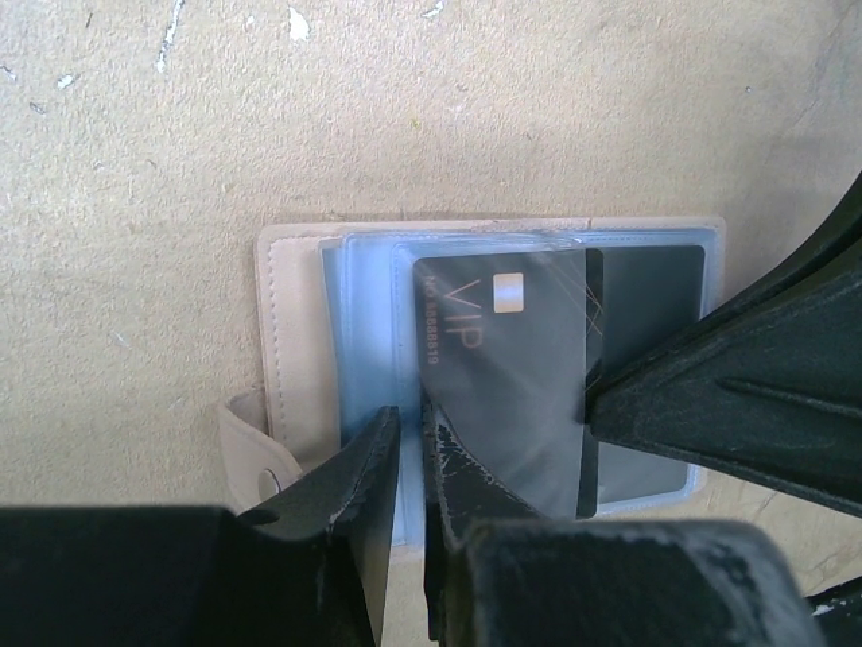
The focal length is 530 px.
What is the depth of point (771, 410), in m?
0.134
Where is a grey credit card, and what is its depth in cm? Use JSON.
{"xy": [504, 320], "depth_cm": 15.1}
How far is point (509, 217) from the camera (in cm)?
15.8
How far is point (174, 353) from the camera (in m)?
0.132
